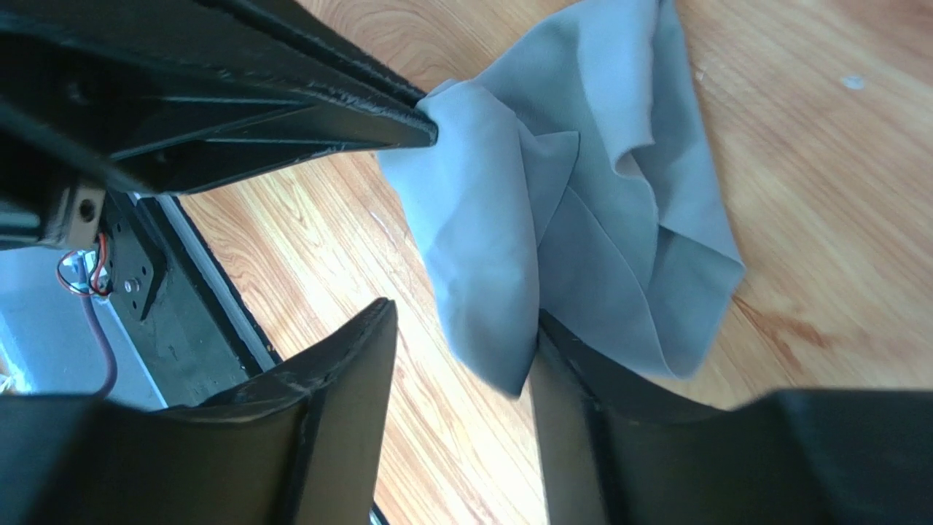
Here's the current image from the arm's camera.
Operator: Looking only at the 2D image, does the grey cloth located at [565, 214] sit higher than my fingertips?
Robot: yes
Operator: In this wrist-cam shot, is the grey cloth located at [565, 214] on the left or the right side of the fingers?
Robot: right
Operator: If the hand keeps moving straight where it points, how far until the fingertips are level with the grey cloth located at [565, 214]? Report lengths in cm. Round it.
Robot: 2 cm
